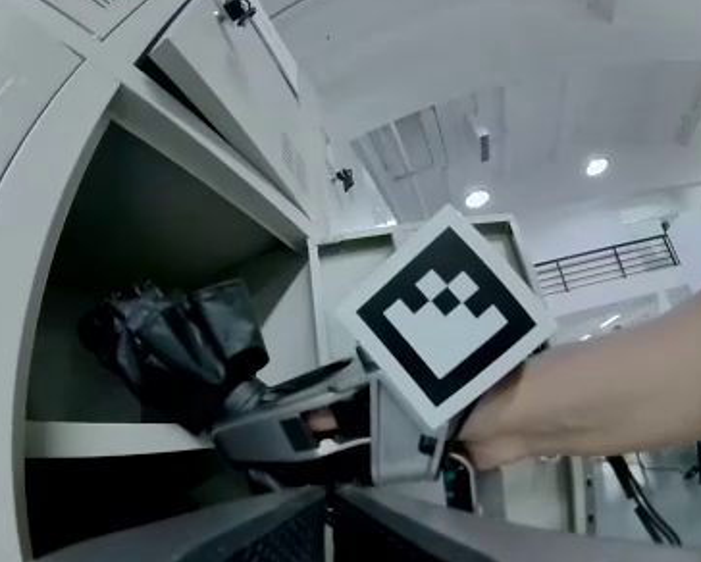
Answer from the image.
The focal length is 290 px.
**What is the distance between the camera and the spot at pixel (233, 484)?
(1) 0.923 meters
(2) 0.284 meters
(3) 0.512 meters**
2

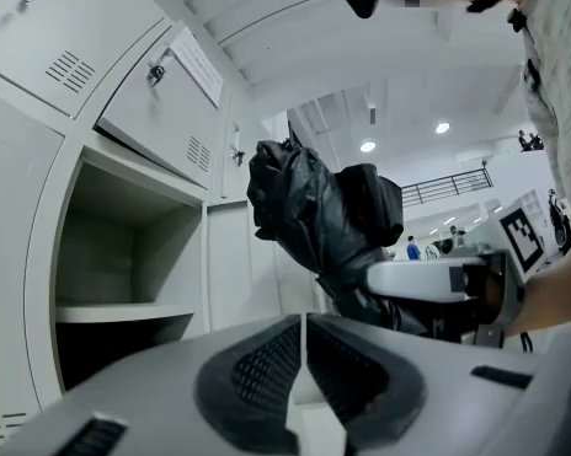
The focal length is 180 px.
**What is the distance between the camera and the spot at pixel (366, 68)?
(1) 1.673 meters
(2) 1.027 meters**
2

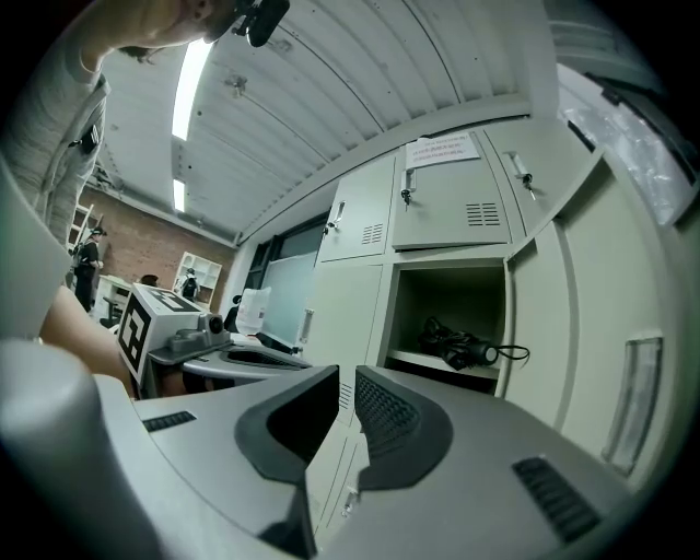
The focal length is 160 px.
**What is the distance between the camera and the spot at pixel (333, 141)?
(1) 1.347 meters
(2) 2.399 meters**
1

